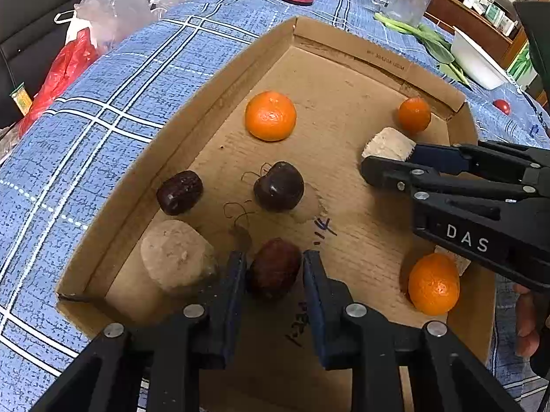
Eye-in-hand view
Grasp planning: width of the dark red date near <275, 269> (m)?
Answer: 0.021 metres
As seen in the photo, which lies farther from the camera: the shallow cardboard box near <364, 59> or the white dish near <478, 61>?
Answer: the white dish
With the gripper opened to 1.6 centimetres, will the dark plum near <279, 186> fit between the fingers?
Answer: no
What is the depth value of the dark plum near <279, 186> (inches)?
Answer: 5.4 inches
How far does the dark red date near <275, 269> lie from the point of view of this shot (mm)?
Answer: 113 millimetres
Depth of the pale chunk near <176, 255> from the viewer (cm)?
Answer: 10.0 centimetres
